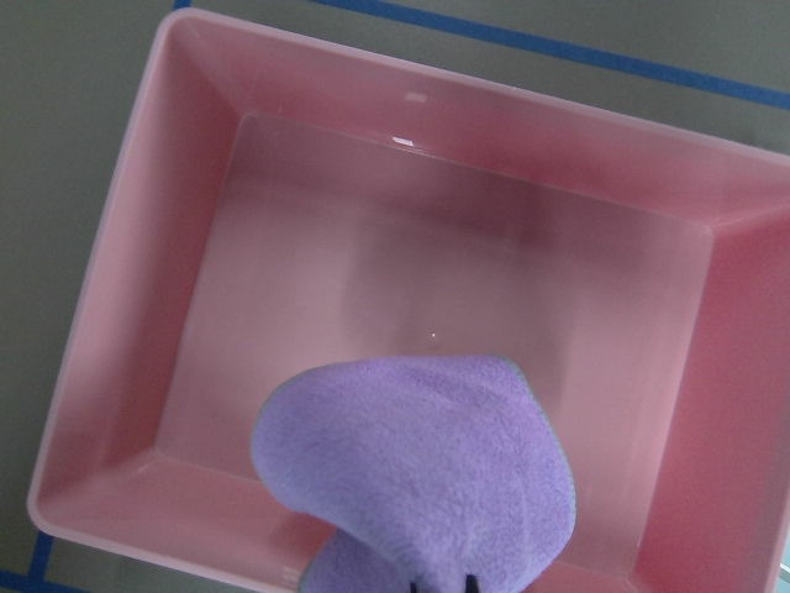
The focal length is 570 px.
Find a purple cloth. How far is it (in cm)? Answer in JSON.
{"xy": [435, 462], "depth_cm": 19.8}
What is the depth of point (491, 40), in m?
0.359
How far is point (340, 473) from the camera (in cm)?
19.7
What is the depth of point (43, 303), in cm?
35.8
